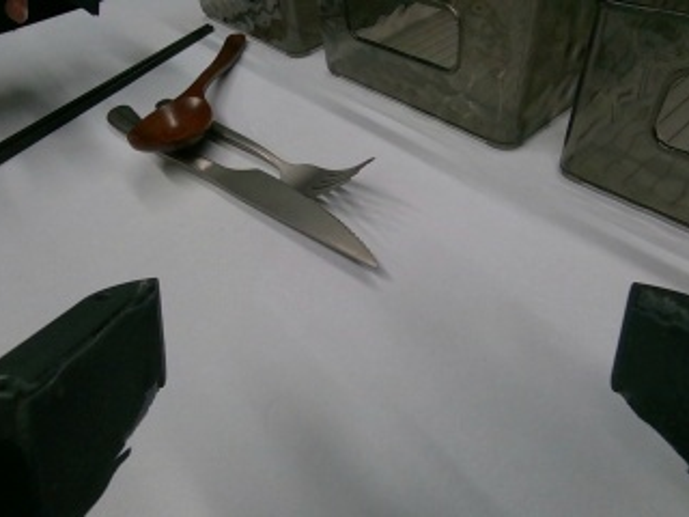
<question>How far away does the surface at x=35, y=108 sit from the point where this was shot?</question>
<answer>About 33.6 centimeters.</answer>
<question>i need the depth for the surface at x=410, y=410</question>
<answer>About 15.2 centimeters.</answer>
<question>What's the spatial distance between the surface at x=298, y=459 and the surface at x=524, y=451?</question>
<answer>About 6.8 centimeters.</answer>
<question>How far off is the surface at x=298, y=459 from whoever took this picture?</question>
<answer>About 14.6 centimeters.</answer>
